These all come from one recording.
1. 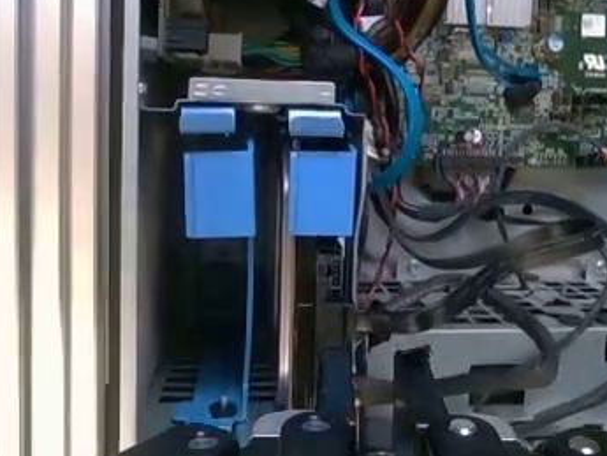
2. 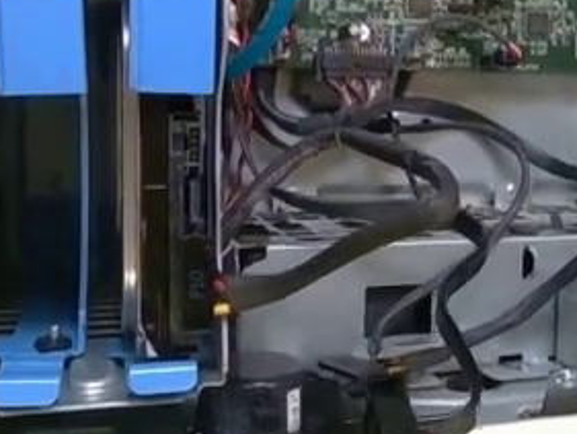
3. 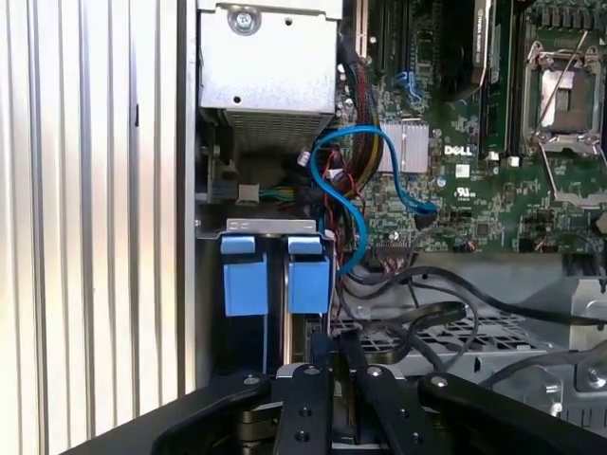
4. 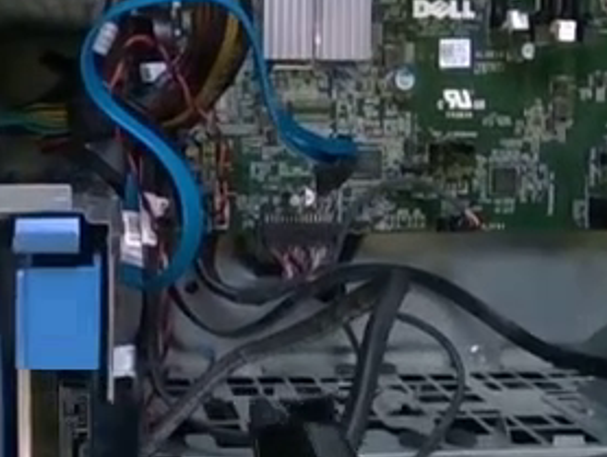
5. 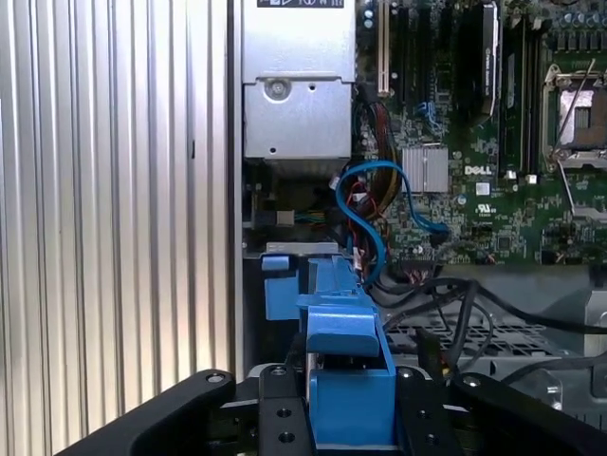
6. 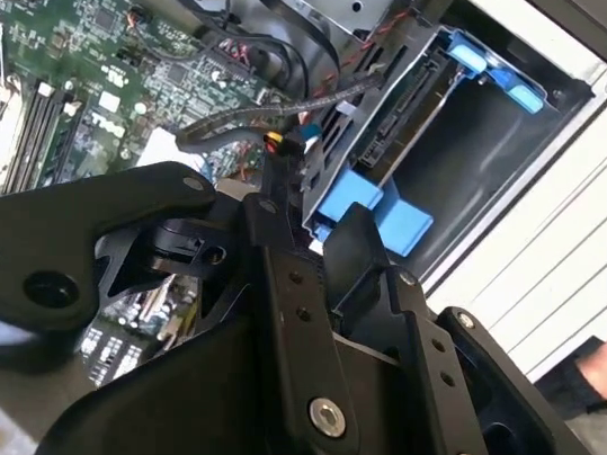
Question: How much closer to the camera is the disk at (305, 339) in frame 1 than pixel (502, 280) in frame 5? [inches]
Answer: 6.2 inches

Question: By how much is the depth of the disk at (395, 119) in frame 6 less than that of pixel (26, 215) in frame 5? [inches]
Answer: 7.0 inches

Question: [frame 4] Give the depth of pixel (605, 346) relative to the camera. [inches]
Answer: 13.7 inches

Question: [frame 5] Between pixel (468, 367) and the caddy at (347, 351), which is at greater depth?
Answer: Pixel (468, 367)

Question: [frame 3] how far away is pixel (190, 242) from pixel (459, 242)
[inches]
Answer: 10.2 inches

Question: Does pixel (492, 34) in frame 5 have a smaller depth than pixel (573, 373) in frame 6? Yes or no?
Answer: Yes

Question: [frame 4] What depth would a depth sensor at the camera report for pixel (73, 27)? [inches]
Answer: 12.0 inches

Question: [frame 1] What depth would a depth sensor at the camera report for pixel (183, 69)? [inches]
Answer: 9.3 inches

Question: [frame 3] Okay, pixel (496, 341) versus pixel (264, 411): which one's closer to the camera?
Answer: Pixel (264, 411)

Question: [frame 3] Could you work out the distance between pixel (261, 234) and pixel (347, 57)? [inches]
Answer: 5.7 inches

